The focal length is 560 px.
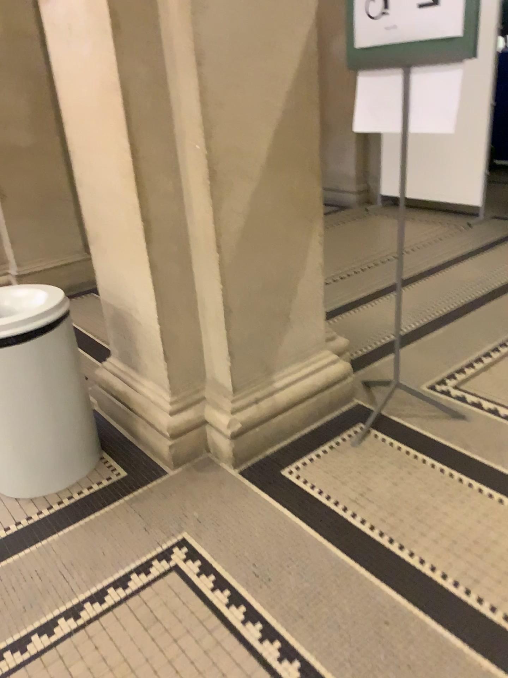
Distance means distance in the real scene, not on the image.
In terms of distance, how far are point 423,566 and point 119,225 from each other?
159 cm

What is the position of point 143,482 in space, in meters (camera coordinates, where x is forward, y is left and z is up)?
(2.26, 0.45, -0.58)

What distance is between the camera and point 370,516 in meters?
1.98

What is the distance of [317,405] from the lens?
2510 mm

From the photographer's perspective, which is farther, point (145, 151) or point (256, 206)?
point (256, 206)

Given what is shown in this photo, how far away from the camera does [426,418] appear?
2.49 meters

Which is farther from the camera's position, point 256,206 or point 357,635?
point 256,206

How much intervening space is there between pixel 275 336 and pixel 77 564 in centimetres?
111

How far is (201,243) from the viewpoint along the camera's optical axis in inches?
81.3

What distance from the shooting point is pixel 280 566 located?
5.91 feet

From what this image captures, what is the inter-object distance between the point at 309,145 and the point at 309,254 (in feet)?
1.38

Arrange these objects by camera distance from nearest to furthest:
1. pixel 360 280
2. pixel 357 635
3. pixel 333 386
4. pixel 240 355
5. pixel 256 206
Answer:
pixel 357 635 → pixel 256 206 → pixel 240 355 → pixel 333 386 → pixel 360 280

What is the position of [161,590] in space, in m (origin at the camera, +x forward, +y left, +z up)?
(1.75, 0.29, -0.79)

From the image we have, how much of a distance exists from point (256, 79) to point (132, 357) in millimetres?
1266

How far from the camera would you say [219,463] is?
7.54ft

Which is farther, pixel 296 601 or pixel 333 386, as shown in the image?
pixel 333 386

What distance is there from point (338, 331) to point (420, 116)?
62.4 inches

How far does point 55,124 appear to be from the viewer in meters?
4.07

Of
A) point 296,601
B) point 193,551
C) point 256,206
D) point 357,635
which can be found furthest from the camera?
point 256,206

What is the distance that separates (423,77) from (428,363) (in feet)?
4.86

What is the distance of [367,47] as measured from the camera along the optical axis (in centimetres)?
202

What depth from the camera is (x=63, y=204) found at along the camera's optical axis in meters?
4.27

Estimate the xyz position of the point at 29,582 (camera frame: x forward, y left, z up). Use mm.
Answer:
(1814, 727, -790)
